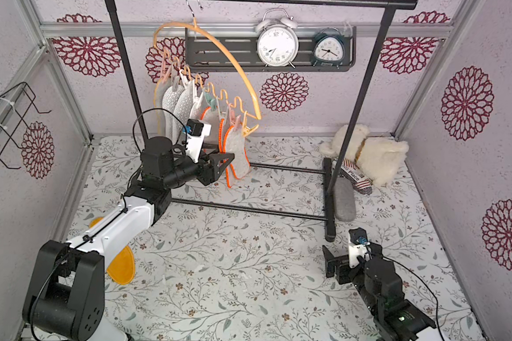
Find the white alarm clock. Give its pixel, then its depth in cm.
(278, 33), 88.7 cm
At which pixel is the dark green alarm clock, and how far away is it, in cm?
(329, 46), 91.8 cm
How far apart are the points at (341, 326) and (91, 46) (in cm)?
105.1
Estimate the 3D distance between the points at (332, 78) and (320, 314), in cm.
73.7
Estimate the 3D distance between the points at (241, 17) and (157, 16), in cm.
23.9
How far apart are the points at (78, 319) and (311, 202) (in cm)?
77.7
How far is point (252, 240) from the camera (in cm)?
96.8
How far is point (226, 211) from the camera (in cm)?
102.9
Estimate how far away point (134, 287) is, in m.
0.879
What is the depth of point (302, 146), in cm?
120.9
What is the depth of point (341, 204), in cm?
101.2
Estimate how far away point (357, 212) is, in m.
1.024
